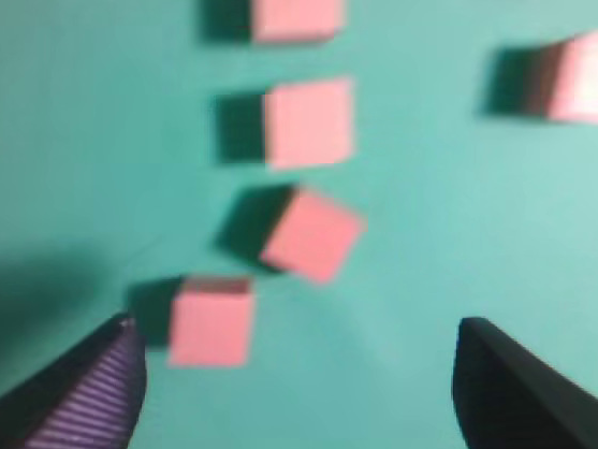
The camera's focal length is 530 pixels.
- pixel x=567, y=112 z-depth: 212 mm.
- range pixel x=214, y=32 to pixel x=33, y=71: 77 mm.
- pixel x=136, y=273 camera range: 243 mm.
- viewer distance to pixel x=33, y=71: 219 mm.
- camera-to-pixel x=130, y=176 distance: 232 mm.
- estimated depth of pixel x=214, y=32: 219 mm.
- closer to camera (pixel x=433, y=232 vs pixel x=104, y=440): Pixel x=104, y=440.
